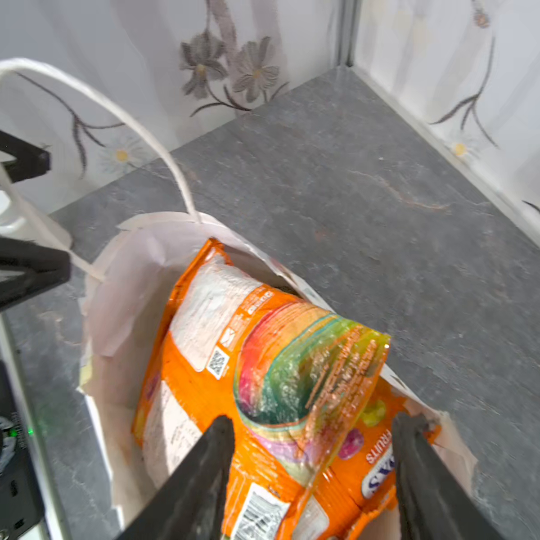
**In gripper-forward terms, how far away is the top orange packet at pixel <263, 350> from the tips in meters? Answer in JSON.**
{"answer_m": 0.052}

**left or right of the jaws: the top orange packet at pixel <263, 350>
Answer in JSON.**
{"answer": "left"}

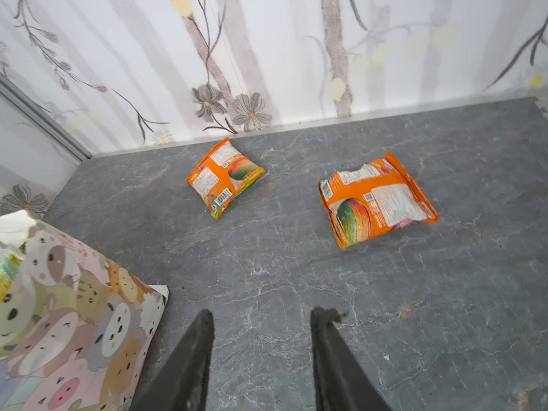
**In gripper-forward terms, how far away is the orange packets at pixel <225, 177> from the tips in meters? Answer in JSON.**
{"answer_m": 0.392}

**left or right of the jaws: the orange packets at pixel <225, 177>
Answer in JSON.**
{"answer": "left"}

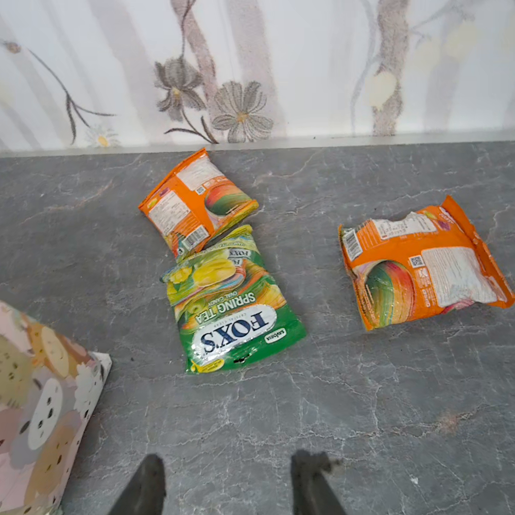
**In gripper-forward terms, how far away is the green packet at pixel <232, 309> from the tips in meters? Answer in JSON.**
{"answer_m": 0.268}

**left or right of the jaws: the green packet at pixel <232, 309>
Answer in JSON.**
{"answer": "right"}

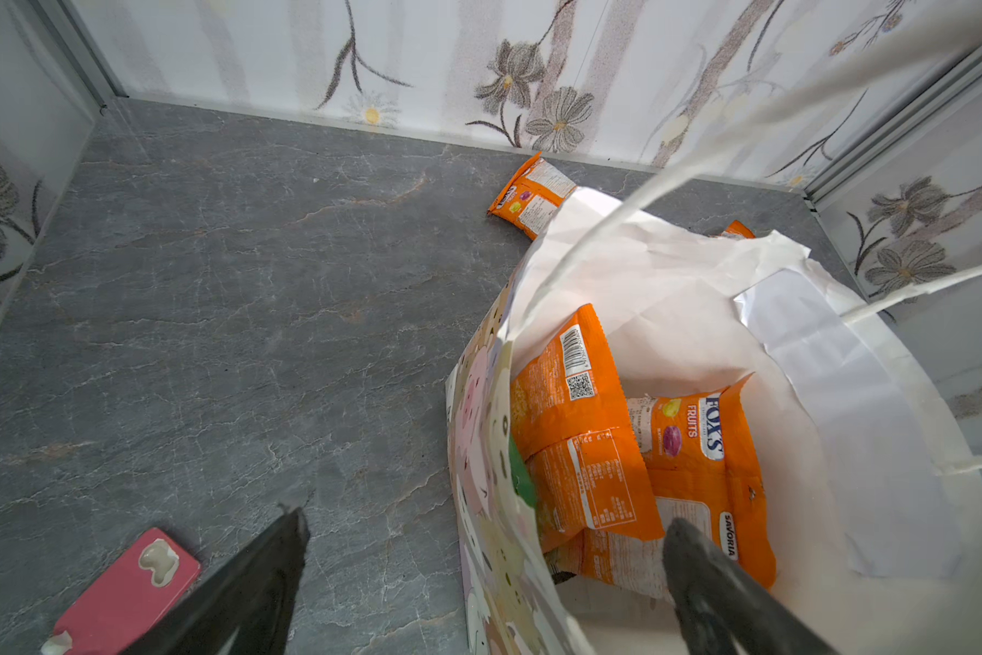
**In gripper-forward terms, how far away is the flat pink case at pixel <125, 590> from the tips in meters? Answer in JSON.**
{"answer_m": 0.090}

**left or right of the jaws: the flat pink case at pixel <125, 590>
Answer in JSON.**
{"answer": "left"}

